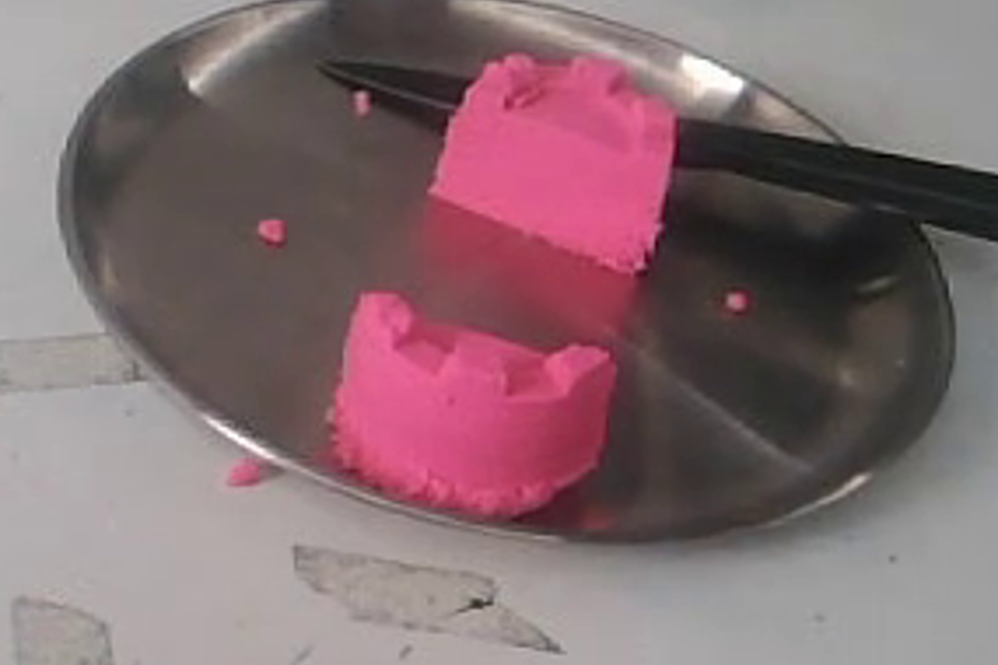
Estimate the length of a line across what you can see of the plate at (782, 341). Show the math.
Real size ≈ 25.4 cm
Opposite edges: (60, 198), (950, 331)
Apparent size = sqrt((950 - 60)^2 + (331 - 198)^2) = 900 px
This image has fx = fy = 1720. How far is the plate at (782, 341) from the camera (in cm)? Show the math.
Depth = focal length * real size / apparent size = 1720 * 25.4 / 900 = 48.5 cm
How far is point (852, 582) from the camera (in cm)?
42.9
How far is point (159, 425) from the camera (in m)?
0.440
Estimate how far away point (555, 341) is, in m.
0.480
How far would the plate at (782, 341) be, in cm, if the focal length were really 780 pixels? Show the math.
Depth = focal length * real size / apparent size = 780 * 25.4 / 900 = 22.0 cm
